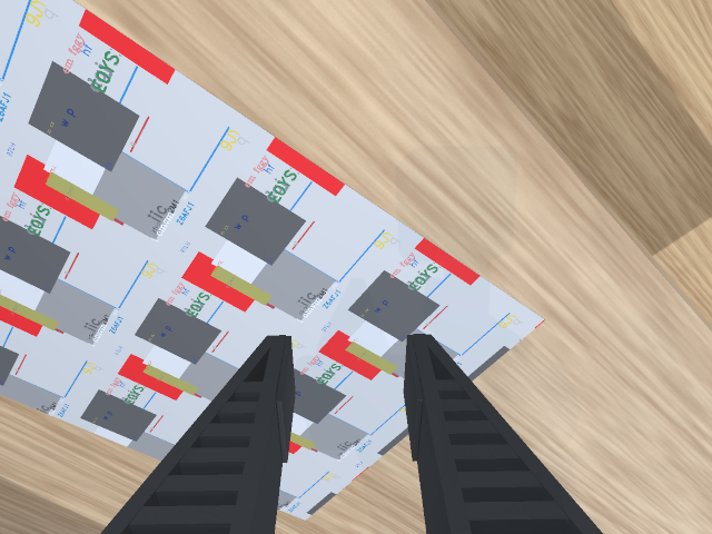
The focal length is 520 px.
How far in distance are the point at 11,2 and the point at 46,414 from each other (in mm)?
212

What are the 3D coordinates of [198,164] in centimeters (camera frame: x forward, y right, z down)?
(20.7, -6.3, -4.1)

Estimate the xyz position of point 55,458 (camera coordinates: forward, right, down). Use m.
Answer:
(0.309, -0.179, 0.114)

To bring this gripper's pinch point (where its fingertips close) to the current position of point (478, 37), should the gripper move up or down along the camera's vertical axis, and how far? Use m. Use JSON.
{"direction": "up", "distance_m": 0.368}

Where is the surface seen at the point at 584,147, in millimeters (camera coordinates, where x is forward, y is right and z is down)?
(876, 386, -202)

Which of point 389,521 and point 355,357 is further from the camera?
point 389,521

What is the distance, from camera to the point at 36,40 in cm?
18.2

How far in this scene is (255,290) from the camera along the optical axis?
0.789 feet

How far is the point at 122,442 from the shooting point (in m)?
0.300

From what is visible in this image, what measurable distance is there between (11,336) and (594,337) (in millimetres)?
288

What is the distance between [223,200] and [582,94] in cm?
78.1

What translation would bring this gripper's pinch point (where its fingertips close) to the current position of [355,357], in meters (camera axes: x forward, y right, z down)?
(0.153, 0.001, 0.025)

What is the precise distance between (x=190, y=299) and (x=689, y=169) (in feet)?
3.086

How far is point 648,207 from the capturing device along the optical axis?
0.935 metres

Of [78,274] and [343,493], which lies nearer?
[78,274]

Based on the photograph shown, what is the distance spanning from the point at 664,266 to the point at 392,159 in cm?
98.9

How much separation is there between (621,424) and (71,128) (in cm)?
30.6

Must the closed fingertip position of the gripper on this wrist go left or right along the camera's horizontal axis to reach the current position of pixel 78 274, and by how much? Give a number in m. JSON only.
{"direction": "left", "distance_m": 0.125}

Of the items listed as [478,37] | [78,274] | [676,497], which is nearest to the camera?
[78,274]

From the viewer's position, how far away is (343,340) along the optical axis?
257 mm

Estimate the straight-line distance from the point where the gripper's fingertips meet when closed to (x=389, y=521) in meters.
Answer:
0.275

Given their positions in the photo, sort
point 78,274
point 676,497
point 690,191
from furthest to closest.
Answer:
1. point 690,191
2. point 676,497
3. point 78,274

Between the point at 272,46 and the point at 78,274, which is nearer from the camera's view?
the point at 272,46

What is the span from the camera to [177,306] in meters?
0.246

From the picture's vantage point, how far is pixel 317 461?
0.308 m

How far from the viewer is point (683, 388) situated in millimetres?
273

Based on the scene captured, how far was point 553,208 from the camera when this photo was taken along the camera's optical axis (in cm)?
21.6
